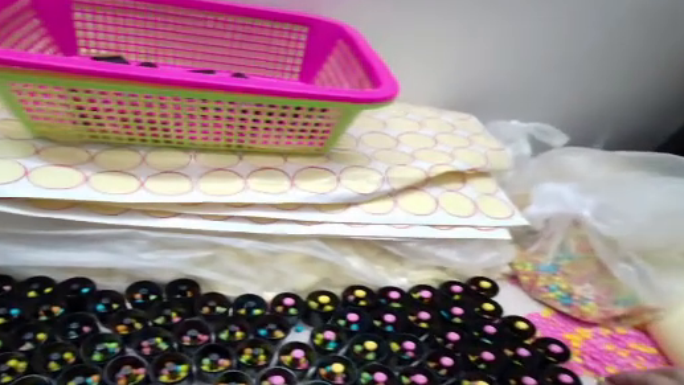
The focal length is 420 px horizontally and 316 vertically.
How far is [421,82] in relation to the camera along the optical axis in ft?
2.374

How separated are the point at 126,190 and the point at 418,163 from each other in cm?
27.6

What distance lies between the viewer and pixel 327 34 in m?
0.516

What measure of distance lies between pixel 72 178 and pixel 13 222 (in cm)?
6.5

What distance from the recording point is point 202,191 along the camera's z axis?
0.356 metres

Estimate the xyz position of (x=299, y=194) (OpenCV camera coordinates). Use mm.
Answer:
(-41, 3, 383)

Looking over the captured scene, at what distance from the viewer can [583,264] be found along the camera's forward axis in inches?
18.59

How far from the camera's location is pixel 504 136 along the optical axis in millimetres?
591

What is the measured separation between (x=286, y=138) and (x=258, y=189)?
0.225ft

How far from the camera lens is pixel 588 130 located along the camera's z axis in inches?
26.88

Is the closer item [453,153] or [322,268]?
[322,268]

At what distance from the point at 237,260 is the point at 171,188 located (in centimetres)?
10.2

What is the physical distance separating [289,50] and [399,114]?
16.3 centimetres

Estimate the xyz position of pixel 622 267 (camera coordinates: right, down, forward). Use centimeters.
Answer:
(25.5, 9.7, 42.7)

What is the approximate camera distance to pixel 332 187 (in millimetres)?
395

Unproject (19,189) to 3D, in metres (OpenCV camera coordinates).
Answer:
(-0.243, -0.005, 0.289)

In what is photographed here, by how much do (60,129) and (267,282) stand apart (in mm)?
253

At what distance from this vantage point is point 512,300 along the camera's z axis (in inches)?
18.05

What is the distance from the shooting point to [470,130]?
0.543 metres
